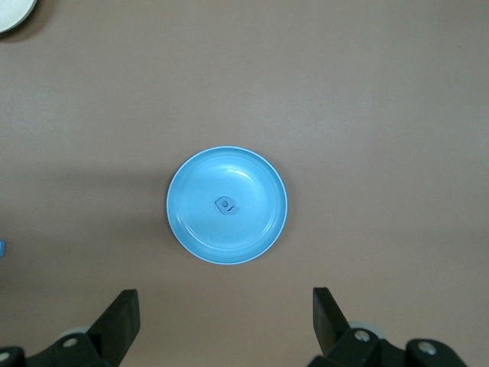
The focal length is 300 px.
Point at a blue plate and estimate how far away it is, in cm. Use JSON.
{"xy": [226, 199], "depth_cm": 49.6}
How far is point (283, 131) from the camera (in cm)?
49.4
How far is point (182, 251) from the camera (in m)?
0.516
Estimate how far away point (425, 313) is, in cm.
54.1
